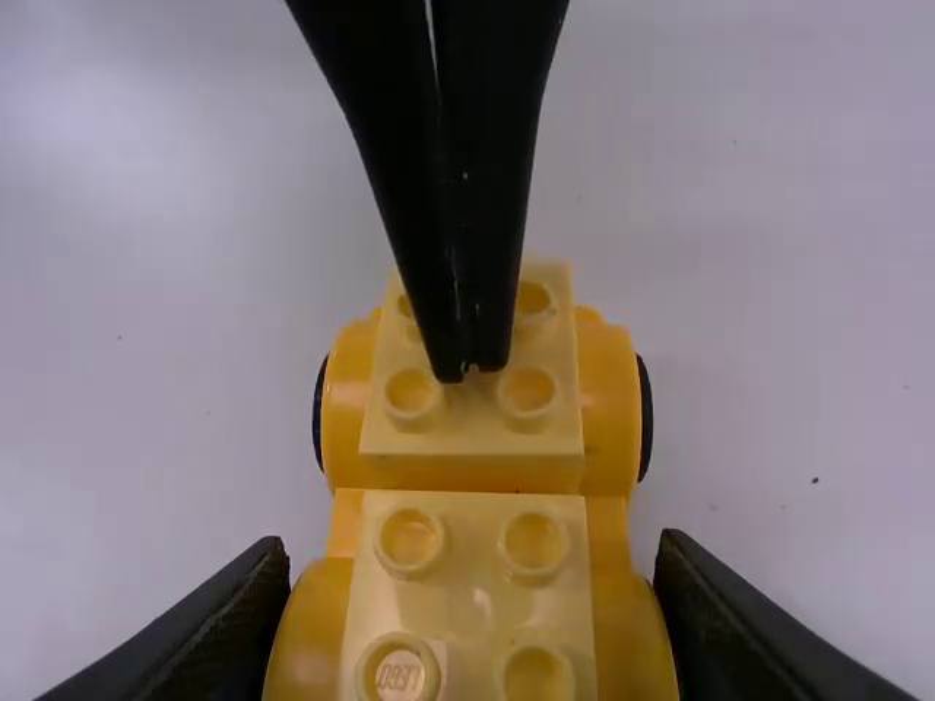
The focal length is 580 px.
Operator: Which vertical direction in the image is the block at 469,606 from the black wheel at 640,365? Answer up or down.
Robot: down
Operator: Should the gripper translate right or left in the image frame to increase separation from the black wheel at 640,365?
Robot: left
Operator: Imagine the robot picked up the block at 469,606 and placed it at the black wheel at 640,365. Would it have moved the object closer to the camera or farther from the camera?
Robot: farther
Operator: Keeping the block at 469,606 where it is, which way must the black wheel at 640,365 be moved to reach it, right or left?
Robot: left
